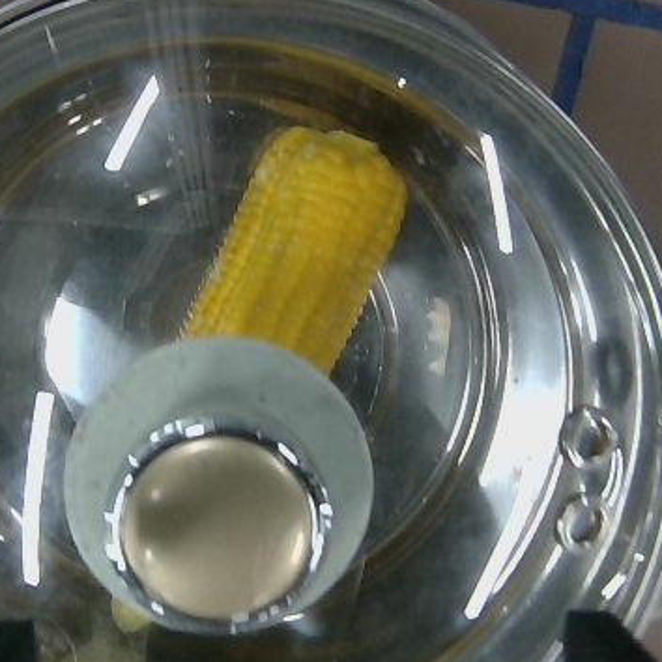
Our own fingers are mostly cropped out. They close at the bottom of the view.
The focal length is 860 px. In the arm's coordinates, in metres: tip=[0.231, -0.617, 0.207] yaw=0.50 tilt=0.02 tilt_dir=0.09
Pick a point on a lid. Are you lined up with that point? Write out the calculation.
Lid: pixel (12, 234)
Where the gripper would land: (289, 602)
Offset right in the image ≈ -0.087 m
Offset up in the image ≈ 0.075 m
Image right, in the arm's axes = (cos(yaw), sin(yaw)) = (cos(0.50), sin(0.50)) = (0.878, 0.479)
Image up, in the arm's axes = (-sin(yaw), cos(yaw)) = (-0.479, 0.878)
Move = offset right × image right + offset up × image up = -0.087 × (0.878, 0.479) + 0.075 × (-0.479, 0.878) = (-0.112, 0.024) m
New position = tip + move = (0.231, -0.617) + (-0.112, 0.024) = (0.119, -0.593) m
Length of the move = √((-0.112)² + 0.024²) = 0.115 m
Lined up (within 0.02 m)? 0.115 ≥ 0.02, so no
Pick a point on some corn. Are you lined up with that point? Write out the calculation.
Corn: pixel (315, 225)
Where the gripper would land: (289, 602)
Offset right in the image ≈ 0.016 m
Offset up in the image ≈ 0.077 m
Image right, in the arm's axes = (cos(yaw), sin(yaw)) = (cos(0.50), sin(0.50)) = (0.878, 0.479)
Image up, in the arm's axes = (-sin(yaw), cos(yaw)) = (-0.479, 0.878)
Move = offset right × image right + offset up × image up = 0.016 × (0.878, 0.479) + 0.077 × (-0.479, 0.878) = (-0.023, 0.075) m
New position = tip + move = (0.231, -0.617) + (-0.023, 0.075) = (0.208, -0.542) m
Length of the move = √((-0.023)² + 0.075²) = 0.078 m
Lined up (within 0.02 m)? 0.078 ≥ 0.02, so no
